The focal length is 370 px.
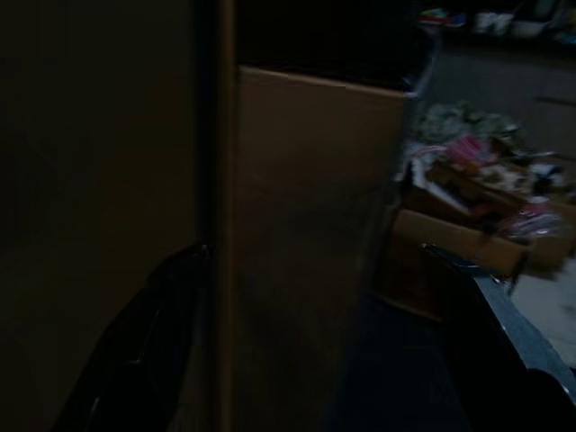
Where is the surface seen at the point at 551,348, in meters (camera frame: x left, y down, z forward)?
(-0.047, 0.024, 0.066)

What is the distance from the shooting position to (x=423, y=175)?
3.254 ft

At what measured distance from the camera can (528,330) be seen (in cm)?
6.9

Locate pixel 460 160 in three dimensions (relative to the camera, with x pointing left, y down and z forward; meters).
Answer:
(-0.455, -0.147, 0.984)

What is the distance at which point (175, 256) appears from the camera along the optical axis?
0.095 metres

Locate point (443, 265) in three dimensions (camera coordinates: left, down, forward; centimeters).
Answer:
(-3.8, 1.3, 9.2)

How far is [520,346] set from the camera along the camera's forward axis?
0.215 ft

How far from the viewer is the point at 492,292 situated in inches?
3.03

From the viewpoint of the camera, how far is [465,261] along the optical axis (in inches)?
3.55

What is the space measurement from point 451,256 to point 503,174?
1.063 m

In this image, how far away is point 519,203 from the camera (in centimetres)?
90.1

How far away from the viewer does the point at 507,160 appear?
1.087m

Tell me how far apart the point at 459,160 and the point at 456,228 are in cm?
18.9

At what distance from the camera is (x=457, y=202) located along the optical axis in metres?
0.957

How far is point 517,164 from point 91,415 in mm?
1286
